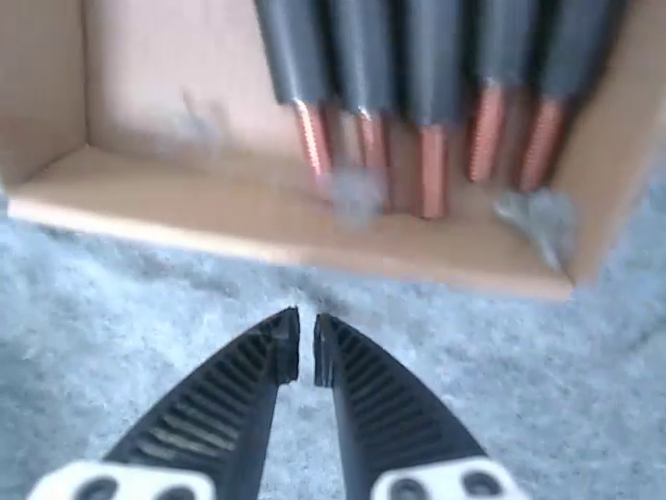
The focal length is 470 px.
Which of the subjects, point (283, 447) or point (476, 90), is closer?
point (476, 90)

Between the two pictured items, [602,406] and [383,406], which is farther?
[602,406]

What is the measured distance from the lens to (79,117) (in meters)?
0.147

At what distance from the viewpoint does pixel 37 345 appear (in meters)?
0.182

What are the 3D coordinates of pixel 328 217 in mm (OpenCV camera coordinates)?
(-5, -10, 144)

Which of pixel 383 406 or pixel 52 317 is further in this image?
pixel 52 317

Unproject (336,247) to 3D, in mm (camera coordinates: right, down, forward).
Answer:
(-2, -1, 131)

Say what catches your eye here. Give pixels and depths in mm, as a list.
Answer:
- copper bolt (431, 173): 144 mm

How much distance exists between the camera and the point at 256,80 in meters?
0.145

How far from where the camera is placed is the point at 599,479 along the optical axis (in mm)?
198

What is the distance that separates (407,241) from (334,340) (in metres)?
0.039

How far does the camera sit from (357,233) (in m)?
0.139

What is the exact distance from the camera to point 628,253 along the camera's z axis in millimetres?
163

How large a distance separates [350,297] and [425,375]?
45mm

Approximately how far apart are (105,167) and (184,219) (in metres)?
0.037

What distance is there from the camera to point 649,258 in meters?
0.163

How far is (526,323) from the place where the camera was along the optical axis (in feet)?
0.571

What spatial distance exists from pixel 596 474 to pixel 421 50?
185 mm
